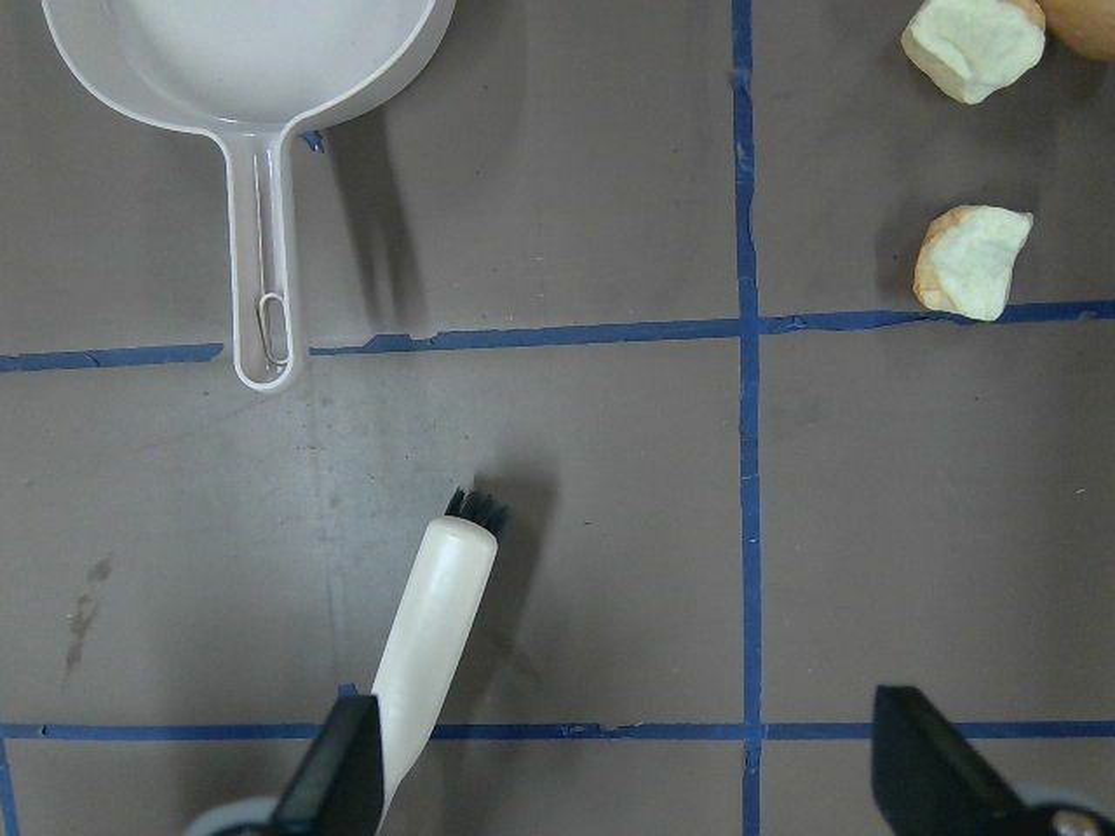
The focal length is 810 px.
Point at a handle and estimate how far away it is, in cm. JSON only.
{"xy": [269, 349], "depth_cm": 39.4}
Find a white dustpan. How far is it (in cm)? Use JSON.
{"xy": [246, 74], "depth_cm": 44.8}
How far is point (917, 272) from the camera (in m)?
0.417
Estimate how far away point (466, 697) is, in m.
0.492
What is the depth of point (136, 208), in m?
0.466
